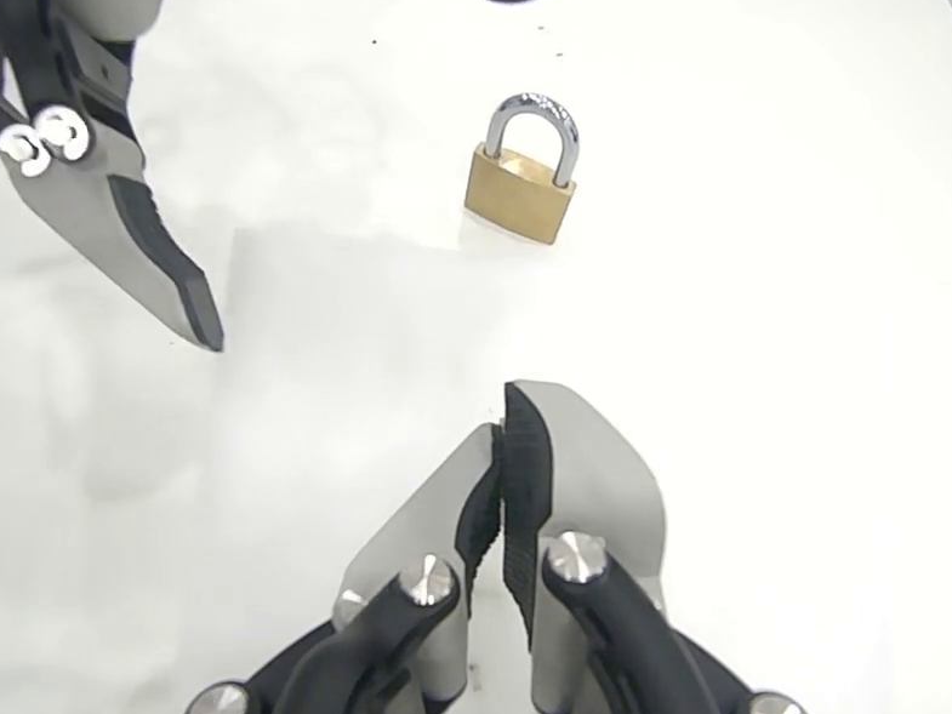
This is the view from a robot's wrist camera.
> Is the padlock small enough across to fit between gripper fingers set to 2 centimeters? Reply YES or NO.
NO
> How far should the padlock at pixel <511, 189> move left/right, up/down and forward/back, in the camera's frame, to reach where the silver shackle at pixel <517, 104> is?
0.0 centimeters right / 1.9 centimeters up / 3.2 centimeters back
